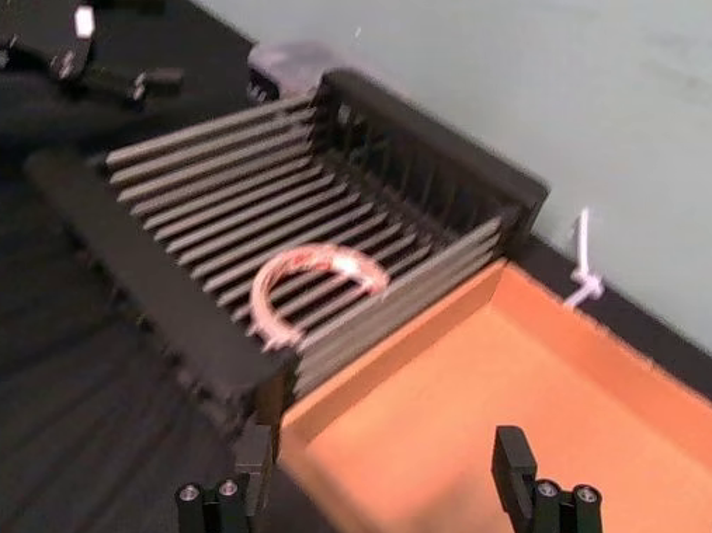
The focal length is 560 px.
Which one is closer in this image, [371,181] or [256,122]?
[256,122]

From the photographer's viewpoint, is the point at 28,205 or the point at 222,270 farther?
the point at 28,205

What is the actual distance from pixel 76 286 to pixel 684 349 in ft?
1.417

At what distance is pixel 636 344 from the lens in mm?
393

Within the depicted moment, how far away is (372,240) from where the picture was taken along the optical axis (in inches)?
16.71

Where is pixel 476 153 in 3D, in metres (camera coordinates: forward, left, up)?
(0.392, -0.086, 0.080)

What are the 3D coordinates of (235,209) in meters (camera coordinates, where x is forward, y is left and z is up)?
(0.443, 0.096, 0.045)

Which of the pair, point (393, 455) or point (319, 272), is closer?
point (393, 455)

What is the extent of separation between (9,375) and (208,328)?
0.154m

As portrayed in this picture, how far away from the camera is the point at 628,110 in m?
0.386

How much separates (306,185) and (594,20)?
252mm

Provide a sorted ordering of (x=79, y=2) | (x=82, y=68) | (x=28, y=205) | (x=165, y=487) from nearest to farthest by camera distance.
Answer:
(x=165, y=487)
(x=82, y=68)
(x=79, y=2)
(x=28, y=205)

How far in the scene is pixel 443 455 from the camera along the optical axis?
1.022ft

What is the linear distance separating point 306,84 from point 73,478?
0.388m

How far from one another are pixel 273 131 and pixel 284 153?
22 millimetres

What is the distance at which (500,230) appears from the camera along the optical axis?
0.359 m

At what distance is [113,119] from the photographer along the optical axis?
1.758 feet

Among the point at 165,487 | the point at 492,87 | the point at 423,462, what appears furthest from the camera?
the point at 492,87

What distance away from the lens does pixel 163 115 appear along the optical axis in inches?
21.72

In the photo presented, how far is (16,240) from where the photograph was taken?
40.0 cm

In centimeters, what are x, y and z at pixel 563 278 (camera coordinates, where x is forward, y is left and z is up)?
(43.7, -16.6, -1.0)

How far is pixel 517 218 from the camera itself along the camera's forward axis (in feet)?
1.181

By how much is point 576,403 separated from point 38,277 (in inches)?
14.47
